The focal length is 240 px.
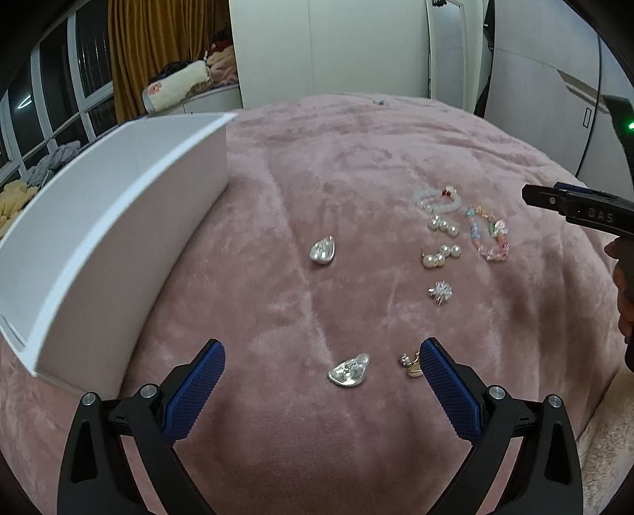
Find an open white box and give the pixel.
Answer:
[99,238]

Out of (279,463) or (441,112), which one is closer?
(279,463)

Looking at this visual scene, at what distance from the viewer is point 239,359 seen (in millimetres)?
143

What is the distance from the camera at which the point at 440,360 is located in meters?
0.089

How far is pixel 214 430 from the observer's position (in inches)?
4.39

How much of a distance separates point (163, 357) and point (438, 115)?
2.505 feet

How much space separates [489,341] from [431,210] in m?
0.161

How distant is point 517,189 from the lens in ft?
0.933

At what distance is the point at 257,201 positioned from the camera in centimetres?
26.0

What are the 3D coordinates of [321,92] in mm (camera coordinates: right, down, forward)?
(12, -987, 1063)

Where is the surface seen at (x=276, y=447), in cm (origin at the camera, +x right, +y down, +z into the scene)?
(-2.4, 9.8, 11.1)

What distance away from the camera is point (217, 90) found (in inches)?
42.52

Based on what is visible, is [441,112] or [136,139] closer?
[136,139]

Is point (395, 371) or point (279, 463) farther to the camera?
point (395, 371)

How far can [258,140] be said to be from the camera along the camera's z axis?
15.51 inches

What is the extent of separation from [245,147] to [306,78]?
1010 millimetres

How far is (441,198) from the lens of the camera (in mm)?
272

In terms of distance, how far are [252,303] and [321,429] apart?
0.100 meters
